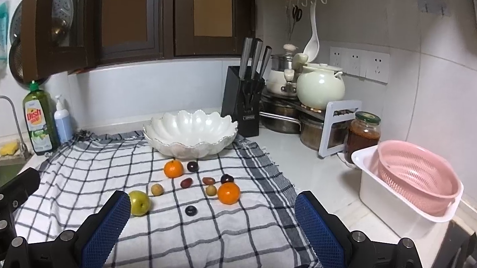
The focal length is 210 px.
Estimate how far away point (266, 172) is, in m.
0.486
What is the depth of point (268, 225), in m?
0.329
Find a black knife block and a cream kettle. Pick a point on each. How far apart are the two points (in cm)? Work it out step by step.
Black knife block: pixel (242, 96), depth: about 64.0 cm
Cream kettle: pixel (320, 82), depth: about 50.9 cm
Gap in the image plane: about 20.8 cm
Depth gap = 64.0 - 50.9 = 13.1 cm
Distance = sqrt(gap in the image plane^2 + depth gap^2) = sqrt(20.8^2 + 13.1^2) = 24.6 cm
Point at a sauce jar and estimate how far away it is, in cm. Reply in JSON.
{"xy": [364, 129], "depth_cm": 45.3}
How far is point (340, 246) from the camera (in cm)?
6.3
